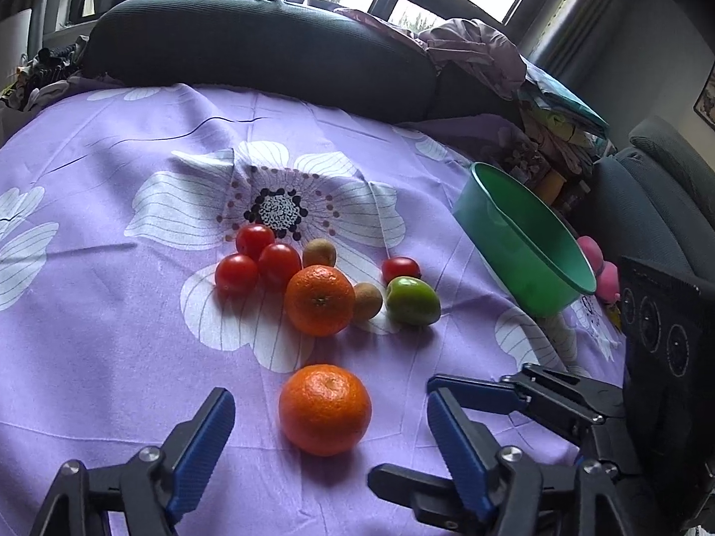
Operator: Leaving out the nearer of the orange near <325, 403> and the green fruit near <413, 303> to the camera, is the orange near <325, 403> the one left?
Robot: No.
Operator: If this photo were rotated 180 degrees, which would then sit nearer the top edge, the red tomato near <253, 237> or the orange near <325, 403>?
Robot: The orange.
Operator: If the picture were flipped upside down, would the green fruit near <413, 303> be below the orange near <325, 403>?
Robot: Yes.
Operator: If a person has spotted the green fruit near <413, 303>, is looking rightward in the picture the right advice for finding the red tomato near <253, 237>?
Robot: No.
